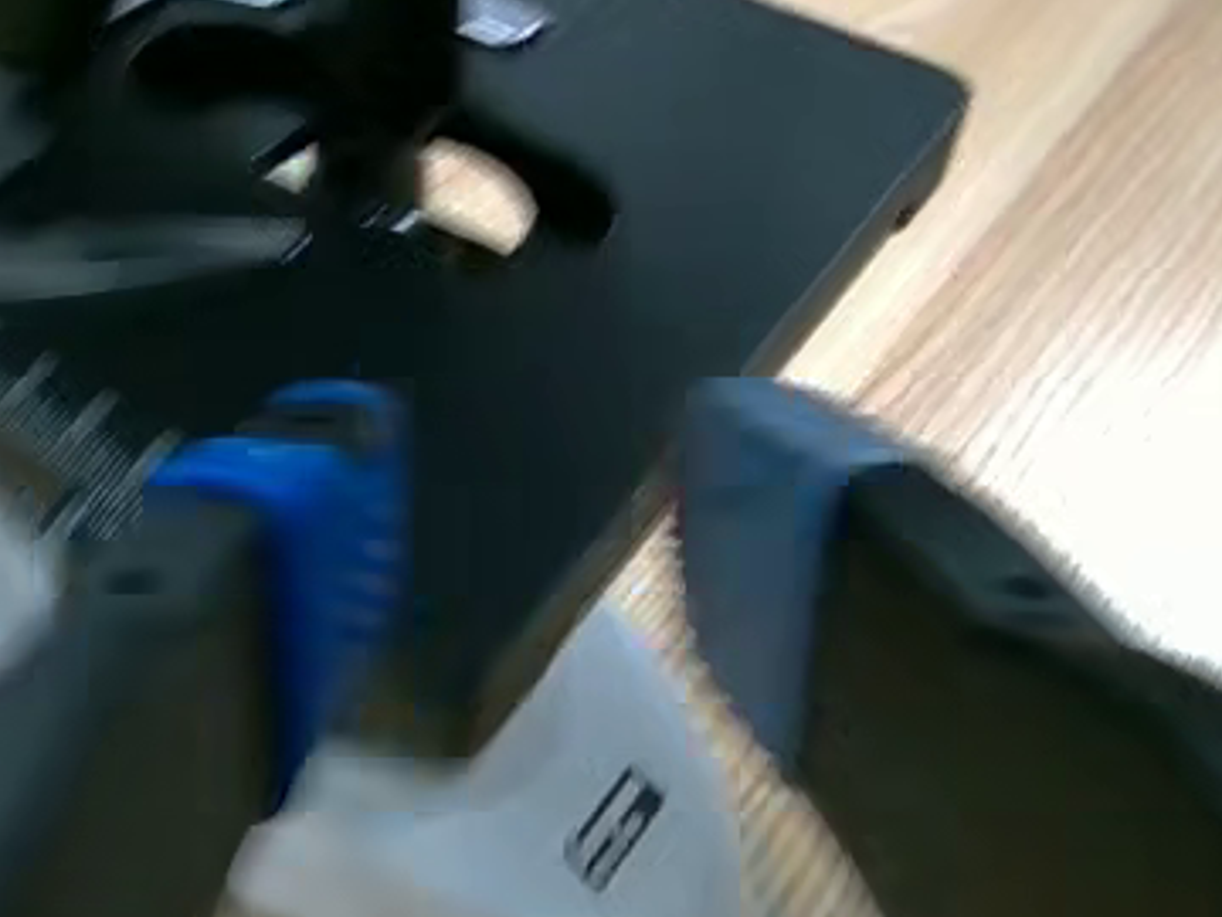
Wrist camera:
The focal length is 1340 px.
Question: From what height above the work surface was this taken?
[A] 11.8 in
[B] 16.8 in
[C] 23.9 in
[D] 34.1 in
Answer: [A] 11.8 in

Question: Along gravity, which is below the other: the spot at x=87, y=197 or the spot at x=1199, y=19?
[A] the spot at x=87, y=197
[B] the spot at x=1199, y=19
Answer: [B] the spot at x=1199, y=19

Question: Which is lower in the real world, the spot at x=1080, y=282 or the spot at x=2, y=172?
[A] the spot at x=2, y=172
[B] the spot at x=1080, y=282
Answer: [B] the spot at x=1080, y=282

